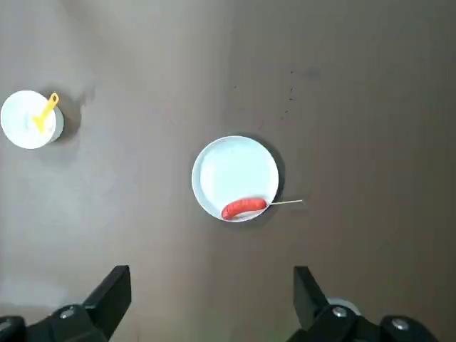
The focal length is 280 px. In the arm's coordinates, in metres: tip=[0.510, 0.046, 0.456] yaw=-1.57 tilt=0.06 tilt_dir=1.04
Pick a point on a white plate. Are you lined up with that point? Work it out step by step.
White plate: pixel (235, 167)
Spot straight below the gripper: (236, 179)
Offset right in the picture ≈ -0.002 m
Offset up in the picture ≈ 0.026 m
Picture right, in the arm's axes = (cos(yaw), sin(yaw)) = (cos(-1.57), sin(-1.57)) = (0.001, -1.000)
Picture up, in the arm's axes = (-sin(yaw), cos(yaw)) = (1.000, 0.001)
Move = offset right × picture right + offset up × picture up = -0.002 × (0.001, -1.000) + 0.026 × (1.000, 0.001) = (0.026, 0.002) m
Target = tip + move = (0.510, 0.046) + (0.026, 0.002) = (0.536, 0.048) m
Length of the move = √(0.026² + 0.002²) = 0.026 m
Lined up (within 0.02 m)? 0.026 ≥ 0.02, so no
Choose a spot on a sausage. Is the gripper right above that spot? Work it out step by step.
Sausage: pixel (254, 203)
Spot straight below the gripper: (236, 179)
Offset right in the picture ≈ 0.037 m
Offset up in the picture ≈ -0.047 m
Picture right, in the arm's axes = (cos(yaw), sin(yaw)) = (cos(-1.57), sin(-1.57)) = (0.001, -1.000)
Picture up, in the arm's axes = (-sin(yaw), cos(yaw)) = (1.000, 0.001)
Move = offset right × picture right + offset up × picture up = 0.037 × (0.001, -1.000) + (-0.047) × (1.000, 0.001) = (-0.047, -0.037) m
Target = tip + move = (0.510, 0.046) + (-0.047, -0.037) = (0.463, 0.009) m
Length of the move = √((-0.047)² + (-0.037)²) = 0.060 m
Lined up (within 0.02 m)? 0.060 ≥ 0.02, so no
